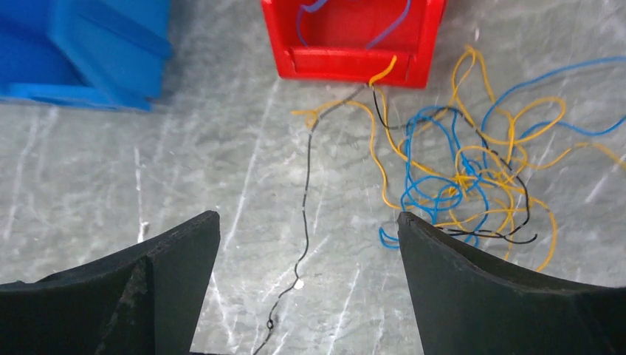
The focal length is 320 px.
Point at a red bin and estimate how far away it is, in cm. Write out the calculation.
Pixel: (354, 63)
Endpoints: (271, 44), (434, 44)
Size in the image = 434 - 271 = 163 px
Physical size ~ 11.8 cm
Distance from the camera = focal length * physical size / size in the image = 320 * 11.8 / 163 = 23.2 cm
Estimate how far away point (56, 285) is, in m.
0.06
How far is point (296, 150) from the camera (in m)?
0.30
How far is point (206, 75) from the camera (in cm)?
31.9
